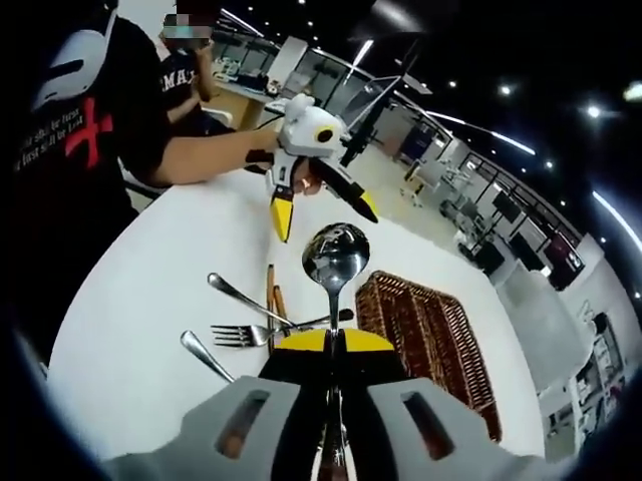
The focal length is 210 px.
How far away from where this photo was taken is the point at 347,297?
33.4 centimetres

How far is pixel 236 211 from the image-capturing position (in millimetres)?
348

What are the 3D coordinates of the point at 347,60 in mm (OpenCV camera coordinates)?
(368, -4165, 3837)

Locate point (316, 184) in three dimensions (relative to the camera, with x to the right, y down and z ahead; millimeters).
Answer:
(-25, -80, 339)

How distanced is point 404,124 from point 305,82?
2.735 m

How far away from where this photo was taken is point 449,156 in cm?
486.1

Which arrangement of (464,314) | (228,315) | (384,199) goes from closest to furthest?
(228,315), (464,314), (384,199)

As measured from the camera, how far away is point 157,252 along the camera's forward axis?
20.9cm

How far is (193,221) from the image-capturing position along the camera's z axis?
0.915ft

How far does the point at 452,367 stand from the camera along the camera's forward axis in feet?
0.857

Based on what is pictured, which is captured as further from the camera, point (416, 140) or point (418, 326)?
point (416, 140)

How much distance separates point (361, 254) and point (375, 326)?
163 mm

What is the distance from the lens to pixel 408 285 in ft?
1.150

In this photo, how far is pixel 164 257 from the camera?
21.1 centimetres

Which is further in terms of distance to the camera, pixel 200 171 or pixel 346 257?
pixel 200 171

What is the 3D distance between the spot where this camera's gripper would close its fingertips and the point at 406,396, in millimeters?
78

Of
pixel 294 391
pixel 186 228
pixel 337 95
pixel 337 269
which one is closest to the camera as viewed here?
pixel 294 391

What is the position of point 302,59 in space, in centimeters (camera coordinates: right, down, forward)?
(-73.0, -428.1, 387.4)

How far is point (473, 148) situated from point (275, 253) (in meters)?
6.215

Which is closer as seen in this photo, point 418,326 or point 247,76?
point 418,326

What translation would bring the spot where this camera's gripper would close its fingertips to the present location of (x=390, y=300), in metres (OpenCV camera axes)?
(0.094, 0.064, 0.233)

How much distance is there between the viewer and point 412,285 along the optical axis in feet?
1.153

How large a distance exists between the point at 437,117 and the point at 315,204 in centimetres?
563.8

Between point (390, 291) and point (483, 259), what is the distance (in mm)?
4006

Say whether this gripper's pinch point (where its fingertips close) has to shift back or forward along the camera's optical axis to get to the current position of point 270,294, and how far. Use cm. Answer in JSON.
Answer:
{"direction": "forward", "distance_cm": 13.3}

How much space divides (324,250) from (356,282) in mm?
252

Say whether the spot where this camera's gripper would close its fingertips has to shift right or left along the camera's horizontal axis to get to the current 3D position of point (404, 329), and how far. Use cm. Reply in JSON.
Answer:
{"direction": "right", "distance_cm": 10.6}
